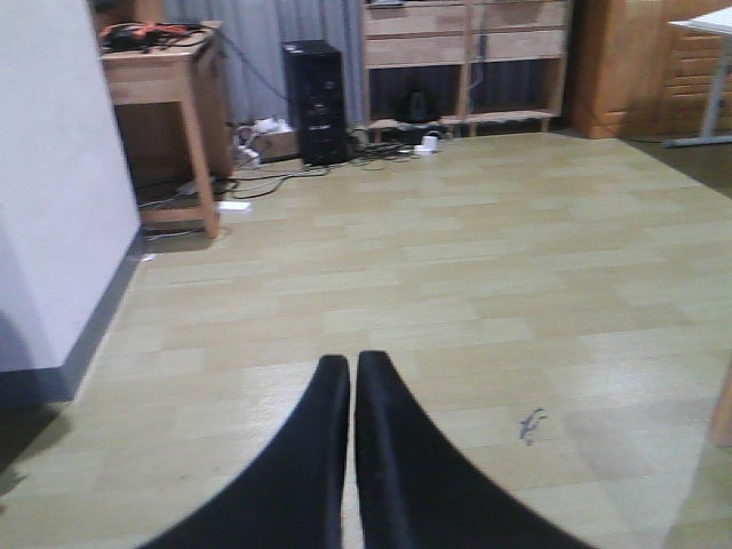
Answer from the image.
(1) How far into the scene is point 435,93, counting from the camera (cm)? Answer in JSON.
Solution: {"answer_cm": 365.1}
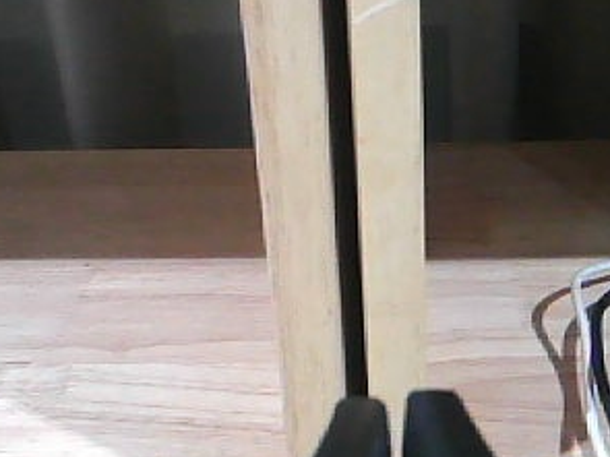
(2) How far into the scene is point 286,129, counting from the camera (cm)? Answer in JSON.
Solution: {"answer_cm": 25.6}
